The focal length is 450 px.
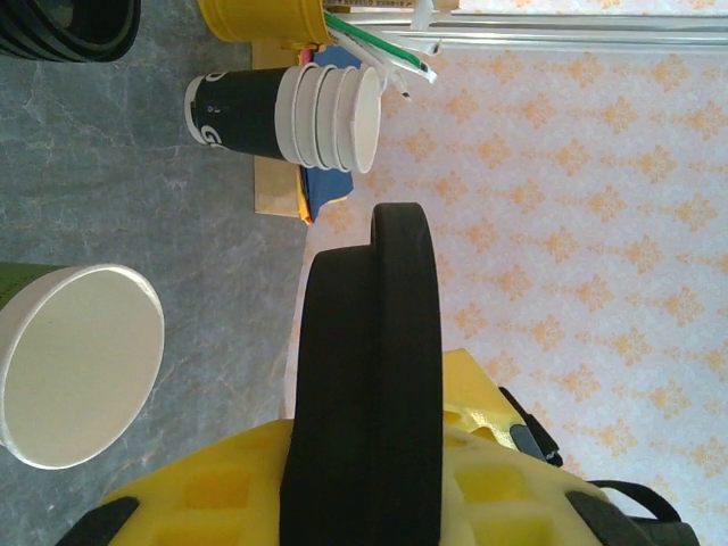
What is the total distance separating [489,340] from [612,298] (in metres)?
0.198

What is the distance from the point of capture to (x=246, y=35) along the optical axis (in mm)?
416

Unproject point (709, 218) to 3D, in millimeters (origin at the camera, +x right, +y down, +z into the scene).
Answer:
(527, -83, 665)

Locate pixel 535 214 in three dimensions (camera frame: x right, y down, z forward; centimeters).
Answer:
(28.5, -9.6, 72.0)

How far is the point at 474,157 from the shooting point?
745mm

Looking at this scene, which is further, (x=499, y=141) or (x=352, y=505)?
(x=499, y=141)

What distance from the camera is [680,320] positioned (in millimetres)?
669

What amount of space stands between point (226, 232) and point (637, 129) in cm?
63.9

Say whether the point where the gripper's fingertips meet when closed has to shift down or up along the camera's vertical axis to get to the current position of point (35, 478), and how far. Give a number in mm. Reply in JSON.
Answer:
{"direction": "down", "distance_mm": 104}

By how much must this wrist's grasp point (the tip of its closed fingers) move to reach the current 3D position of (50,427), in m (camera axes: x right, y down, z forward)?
(-0.130, 0.029, 0.091)

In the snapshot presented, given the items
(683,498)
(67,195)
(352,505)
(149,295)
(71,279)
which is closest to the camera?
(352,505)

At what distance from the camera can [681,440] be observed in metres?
0.665

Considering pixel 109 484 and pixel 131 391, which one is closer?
pixel 131 391

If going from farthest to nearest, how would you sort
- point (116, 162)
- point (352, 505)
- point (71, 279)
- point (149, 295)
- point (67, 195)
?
point (116, 162) > point (67, 195) > point (149, 295) > point (71, 279) > point (352, 505)

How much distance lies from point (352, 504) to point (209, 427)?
0.509 metres

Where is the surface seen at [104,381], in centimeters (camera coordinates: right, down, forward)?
(-12.5, 5.3, 21.8)

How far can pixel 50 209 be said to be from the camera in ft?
0.926

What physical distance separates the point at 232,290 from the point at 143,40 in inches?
10.81

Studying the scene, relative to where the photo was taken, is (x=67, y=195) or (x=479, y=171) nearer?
(x=67, y=195)

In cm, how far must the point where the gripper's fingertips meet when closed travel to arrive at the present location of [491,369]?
68.1

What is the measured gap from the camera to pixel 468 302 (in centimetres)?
73.7

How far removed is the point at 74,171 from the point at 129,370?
154 millimetres

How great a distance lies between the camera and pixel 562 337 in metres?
0.704

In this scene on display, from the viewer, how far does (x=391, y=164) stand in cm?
77.5

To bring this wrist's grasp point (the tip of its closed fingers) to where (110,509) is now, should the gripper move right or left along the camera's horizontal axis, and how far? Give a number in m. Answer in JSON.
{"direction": "left", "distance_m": 0.034}

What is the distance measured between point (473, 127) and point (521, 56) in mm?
139

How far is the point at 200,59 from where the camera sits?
40.5 cm
